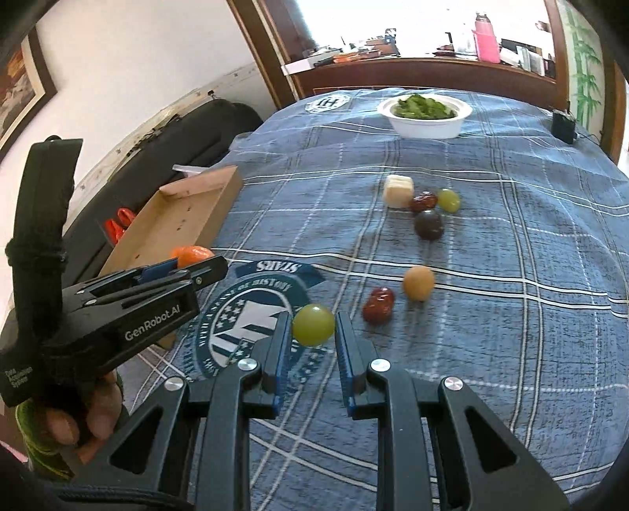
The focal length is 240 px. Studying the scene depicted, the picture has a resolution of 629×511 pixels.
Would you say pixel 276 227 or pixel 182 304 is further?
pixel 276 227

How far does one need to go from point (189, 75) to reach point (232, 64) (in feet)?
0.987

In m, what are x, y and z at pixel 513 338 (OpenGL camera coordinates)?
(0.142, -0.056, -0.120)

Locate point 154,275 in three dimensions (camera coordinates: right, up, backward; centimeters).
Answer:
(-11.4, -1.2, -15.0)

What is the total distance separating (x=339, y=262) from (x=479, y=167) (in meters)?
0.222

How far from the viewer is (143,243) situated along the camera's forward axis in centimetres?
35.6

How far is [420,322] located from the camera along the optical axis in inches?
6.21

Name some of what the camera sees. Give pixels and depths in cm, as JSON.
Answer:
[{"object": "tan round fruit", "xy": [418, 281], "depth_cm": 16.0}, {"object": "green grape", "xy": [313, 323], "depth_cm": 11.4}, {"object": "pale cube", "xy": [398, 191], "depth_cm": 22.4}, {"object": "red date", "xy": [378, 305], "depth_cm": 16.2}, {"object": "dark plum", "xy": [428, 223], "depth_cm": 19.0}]

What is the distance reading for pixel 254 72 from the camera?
48.75 inches

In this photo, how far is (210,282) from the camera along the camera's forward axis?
156 mm

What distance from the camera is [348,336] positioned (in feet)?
0.308

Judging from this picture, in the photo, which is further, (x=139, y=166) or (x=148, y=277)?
(x=139, y=166)

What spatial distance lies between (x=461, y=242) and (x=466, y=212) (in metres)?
0.043

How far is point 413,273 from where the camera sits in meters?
0.163

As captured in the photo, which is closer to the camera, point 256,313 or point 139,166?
point 256,313

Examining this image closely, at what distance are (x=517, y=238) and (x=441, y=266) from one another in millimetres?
88

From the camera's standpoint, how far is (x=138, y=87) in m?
0.836

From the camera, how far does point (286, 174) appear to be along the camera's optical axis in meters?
0.356
